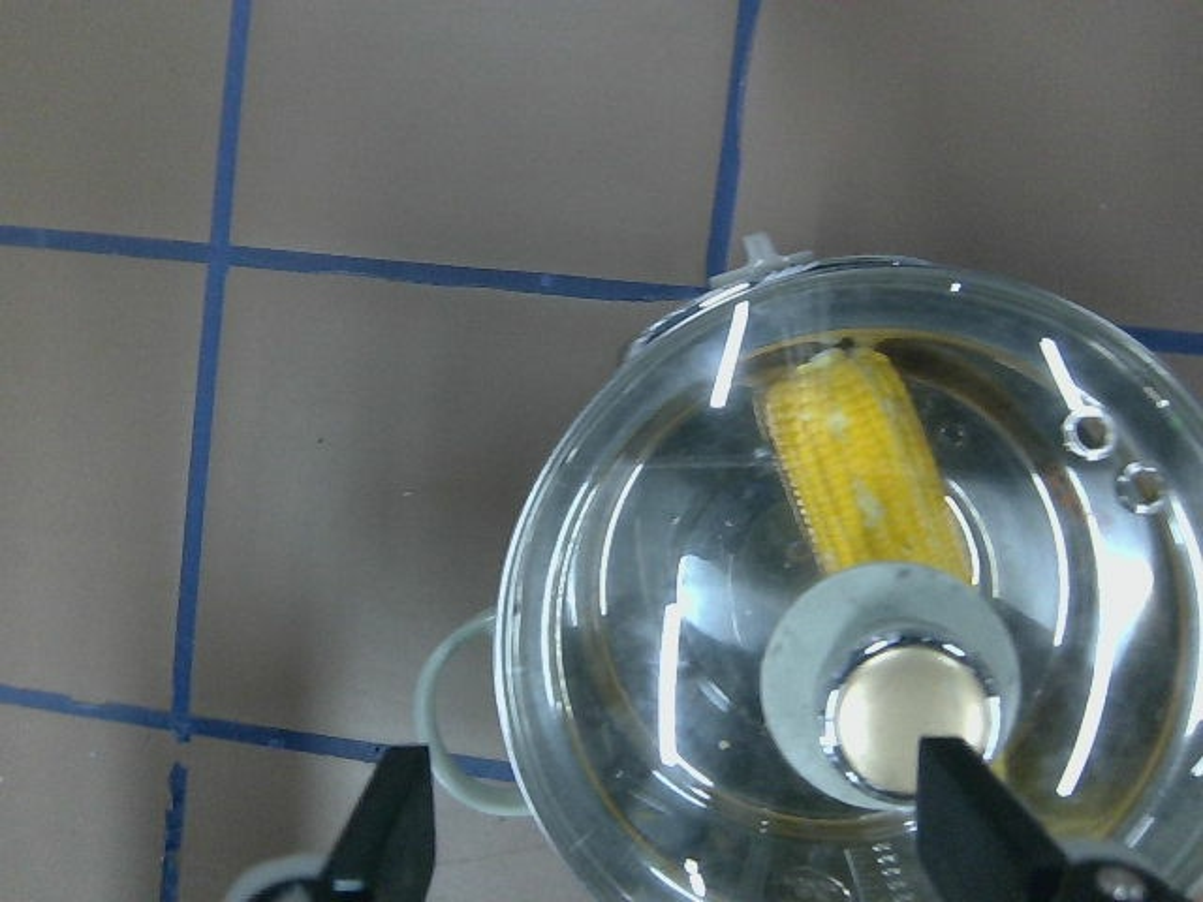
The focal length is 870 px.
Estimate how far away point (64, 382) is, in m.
0.444
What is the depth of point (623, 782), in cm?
31.4
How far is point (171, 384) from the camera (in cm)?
43.7
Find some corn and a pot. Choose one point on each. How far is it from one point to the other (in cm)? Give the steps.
Corn: pixel (841, 423), depth: about 30.7 cm
Pot: pixel (874, 506), depth: about 30.7 cm
Offset in the image plane: about 3.1 cm
Depth offset = 30.7 - 30.7 = 0.0 cm
Straight-line distance = sqrt(offset in the image plane^2 + depth offset^2) = sqrt(3.1^2 + 0.0^2) = 3.1 cm
